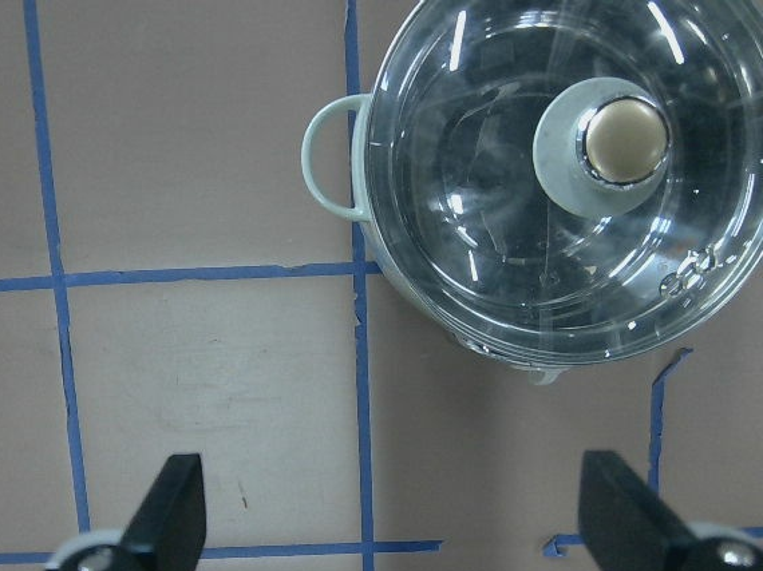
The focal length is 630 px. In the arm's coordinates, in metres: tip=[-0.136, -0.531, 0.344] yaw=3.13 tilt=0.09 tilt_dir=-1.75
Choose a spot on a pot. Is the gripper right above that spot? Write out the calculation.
Pot: at (556, 163)
Going straight down, the gripper lands at: (364, 315)
Gap right in the image ≈ 0.093 m
Gap up in the image ≈ 0.095 m
Image right, in the arm's axes = (cos(yaw), sin(yaw)) = (cos(3.13), sin(3.13)) = (-1.000, 0.012)
Image up, in the arm's axes = (-sin(yaw), cos(yaw)) = (-0.012, -1.000)
Move = gap right × image right + gap up × image up = 0.093 × (-1.000, 0.012) + 0.095 × (-0.012, -1.000) = (-0.094, -0.094) m
Goal = tip + move = (-0.136, -0.531) + (-0.094, -0.094) = (-0.230, -0.625) m
Distance to move = √((-0.094)² + (-0.094)²) = 0.133 m
Lined up (within 0.02 m)? 0.133 ≥ 0.02, so no
